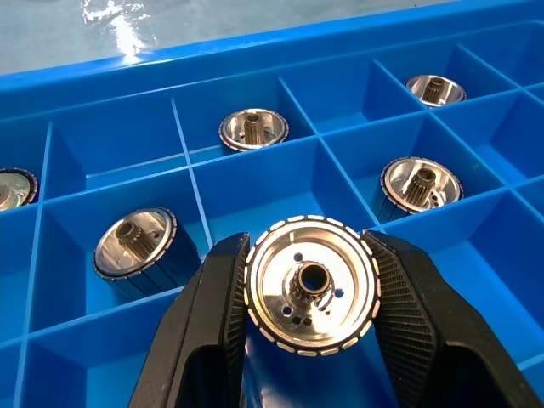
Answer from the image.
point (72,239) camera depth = 5.3 inches
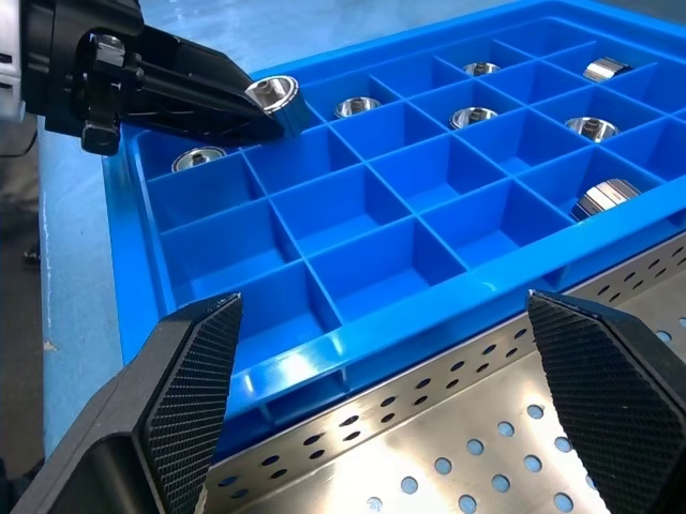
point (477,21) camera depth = 12.4 inches
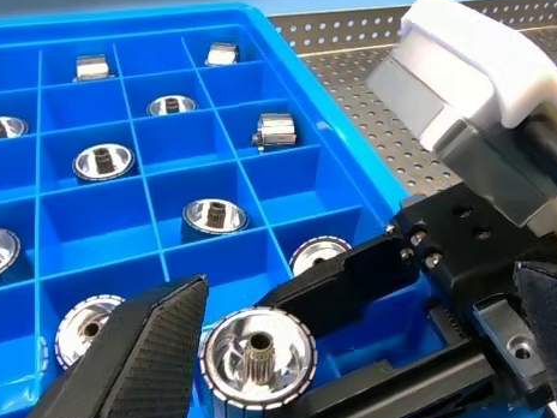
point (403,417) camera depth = 4.9 inches
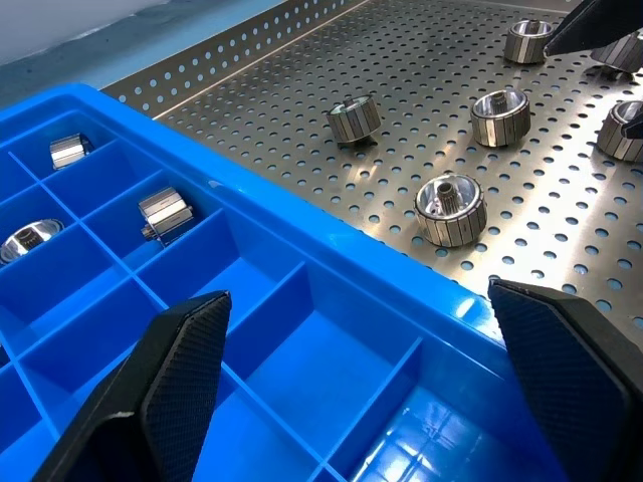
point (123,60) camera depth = 16.9 inches
